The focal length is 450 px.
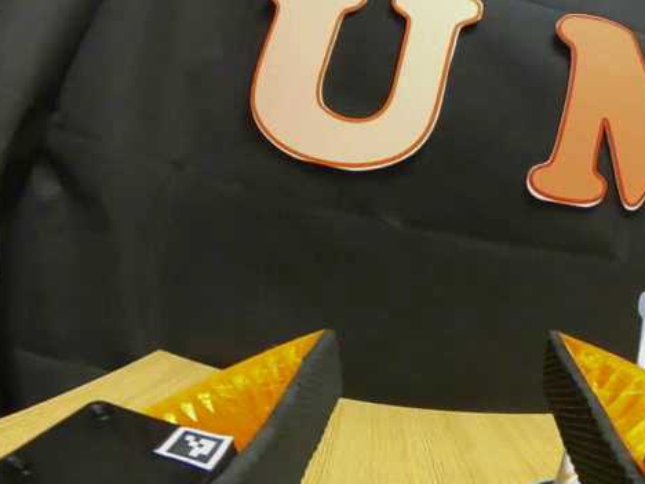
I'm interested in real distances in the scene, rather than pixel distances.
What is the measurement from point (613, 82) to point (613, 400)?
631 millimetres

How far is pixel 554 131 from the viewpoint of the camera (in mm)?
539

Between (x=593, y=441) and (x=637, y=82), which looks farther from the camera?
(x=637, y=82)

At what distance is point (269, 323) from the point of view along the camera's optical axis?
665 mm

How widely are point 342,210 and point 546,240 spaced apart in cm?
29.6

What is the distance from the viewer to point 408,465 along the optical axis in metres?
0.448

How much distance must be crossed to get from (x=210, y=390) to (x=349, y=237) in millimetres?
513

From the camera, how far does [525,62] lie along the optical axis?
0.525m

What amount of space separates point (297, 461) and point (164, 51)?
0.684 m

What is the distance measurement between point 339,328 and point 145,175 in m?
0.386

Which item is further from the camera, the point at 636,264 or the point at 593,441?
the point at 636,264

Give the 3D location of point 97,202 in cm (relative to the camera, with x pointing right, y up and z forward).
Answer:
(-37.7, 5.0, 66.3)

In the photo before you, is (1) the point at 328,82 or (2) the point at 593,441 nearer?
(2) the point at 593,441

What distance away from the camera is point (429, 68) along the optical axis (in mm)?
550

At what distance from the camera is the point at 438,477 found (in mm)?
420

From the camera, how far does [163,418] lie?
0.093 meters

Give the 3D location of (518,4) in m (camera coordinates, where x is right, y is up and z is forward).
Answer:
(0.274, 0.393, 0.510)

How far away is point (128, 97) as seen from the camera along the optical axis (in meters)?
0.624

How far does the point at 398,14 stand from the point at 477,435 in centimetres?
69.2

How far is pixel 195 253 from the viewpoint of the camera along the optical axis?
656 mm

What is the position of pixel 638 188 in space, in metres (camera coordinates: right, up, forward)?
(0.470, 0.074, 0.535)
